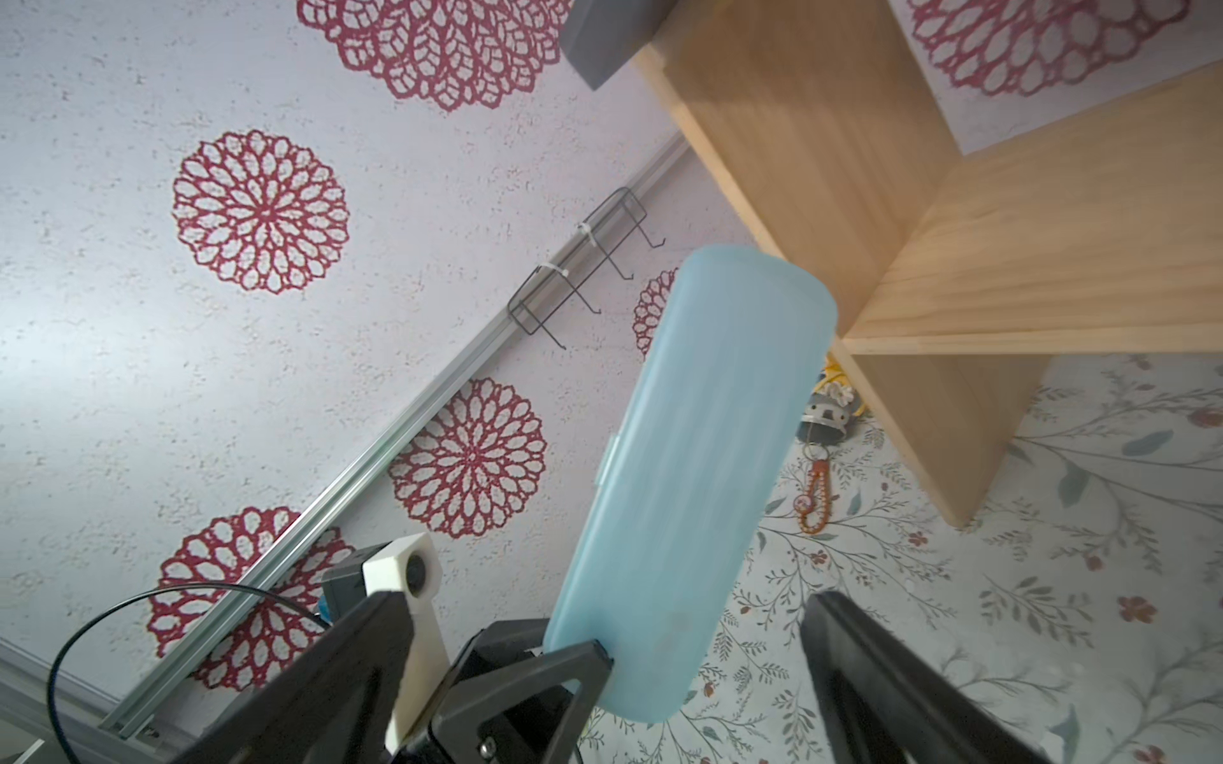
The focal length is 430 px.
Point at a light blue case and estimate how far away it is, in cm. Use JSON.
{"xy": [694, 457], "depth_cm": 19.5}
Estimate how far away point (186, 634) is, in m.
0.479
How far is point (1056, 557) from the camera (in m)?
0.312
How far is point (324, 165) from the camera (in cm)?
50.9
